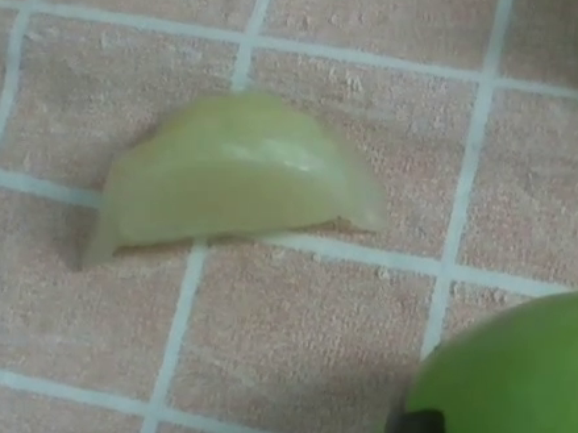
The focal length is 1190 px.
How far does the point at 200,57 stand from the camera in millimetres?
253

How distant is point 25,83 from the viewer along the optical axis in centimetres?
25.2

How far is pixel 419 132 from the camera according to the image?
9.60 inches

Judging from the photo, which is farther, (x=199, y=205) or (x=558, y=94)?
(x=558, y=94)

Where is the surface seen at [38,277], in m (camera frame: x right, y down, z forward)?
(-0.050, 0.012, 0.237)

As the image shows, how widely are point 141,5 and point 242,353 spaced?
80 mm

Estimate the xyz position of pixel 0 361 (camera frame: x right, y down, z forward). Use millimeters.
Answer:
(-57, 29, 232)

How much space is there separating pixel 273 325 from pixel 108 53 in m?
0.069

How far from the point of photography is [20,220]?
24.2 centimetres

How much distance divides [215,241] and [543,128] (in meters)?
0.068

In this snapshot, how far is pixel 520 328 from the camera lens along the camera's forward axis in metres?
0.169

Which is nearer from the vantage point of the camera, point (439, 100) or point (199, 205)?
point (199, 205)

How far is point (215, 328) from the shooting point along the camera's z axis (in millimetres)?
232

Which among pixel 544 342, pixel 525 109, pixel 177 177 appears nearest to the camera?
pixel 544 342

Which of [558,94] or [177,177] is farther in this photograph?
[558,94]

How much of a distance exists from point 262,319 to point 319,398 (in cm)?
1.9

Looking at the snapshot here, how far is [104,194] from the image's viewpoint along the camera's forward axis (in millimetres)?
228

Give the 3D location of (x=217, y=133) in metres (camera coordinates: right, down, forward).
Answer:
(-0.013, -0.015, 0.219)

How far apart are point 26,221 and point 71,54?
3.8 centimetres

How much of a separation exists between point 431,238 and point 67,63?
8.5 centimetres

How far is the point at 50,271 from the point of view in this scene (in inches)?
9.36

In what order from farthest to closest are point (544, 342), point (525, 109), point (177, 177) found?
point (525, 109) → point (177, 177) → point (544, 342)

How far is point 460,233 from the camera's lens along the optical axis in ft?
0.775
